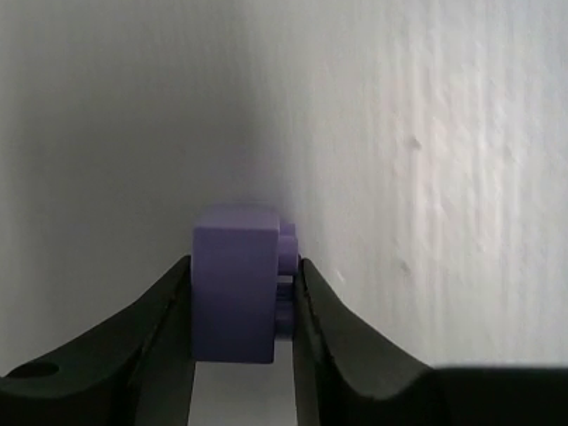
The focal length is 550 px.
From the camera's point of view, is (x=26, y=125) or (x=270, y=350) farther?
(x=26, y=125)

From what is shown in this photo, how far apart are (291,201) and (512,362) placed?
0.079m

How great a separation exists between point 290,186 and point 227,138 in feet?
0.072

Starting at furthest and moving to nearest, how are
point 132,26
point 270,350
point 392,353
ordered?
1. point 132,26
2. point 270,350
3. point 392,353

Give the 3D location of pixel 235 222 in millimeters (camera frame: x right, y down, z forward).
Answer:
(-11, 2, 125)

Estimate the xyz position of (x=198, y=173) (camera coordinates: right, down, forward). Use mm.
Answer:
(-24, -11, 154)

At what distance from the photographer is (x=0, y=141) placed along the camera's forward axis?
15.5 cm

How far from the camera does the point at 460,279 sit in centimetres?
15.7

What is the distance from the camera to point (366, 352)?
85mm

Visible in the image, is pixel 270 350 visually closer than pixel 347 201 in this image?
Yes

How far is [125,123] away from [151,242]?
0.035 m

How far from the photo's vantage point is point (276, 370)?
0.164m

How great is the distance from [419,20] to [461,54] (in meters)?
0.014

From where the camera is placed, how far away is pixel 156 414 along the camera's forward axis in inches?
3.32

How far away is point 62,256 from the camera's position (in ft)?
0.526

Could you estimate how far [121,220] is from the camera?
0.158m

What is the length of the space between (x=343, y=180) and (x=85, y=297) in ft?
0.274

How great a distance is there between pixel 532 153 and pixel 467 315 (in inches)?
1.91

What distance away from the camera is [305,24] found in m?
0.146

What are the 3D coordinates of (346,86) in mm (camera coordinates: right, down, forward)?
(17, -34, 148)

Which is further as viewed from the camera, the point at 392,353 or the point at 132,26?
the point at 132,26

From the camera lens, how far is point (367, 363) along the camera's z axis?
8.0 centimetres

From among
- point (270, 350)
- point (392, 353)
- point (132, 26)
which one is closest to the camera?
point (392, 353)
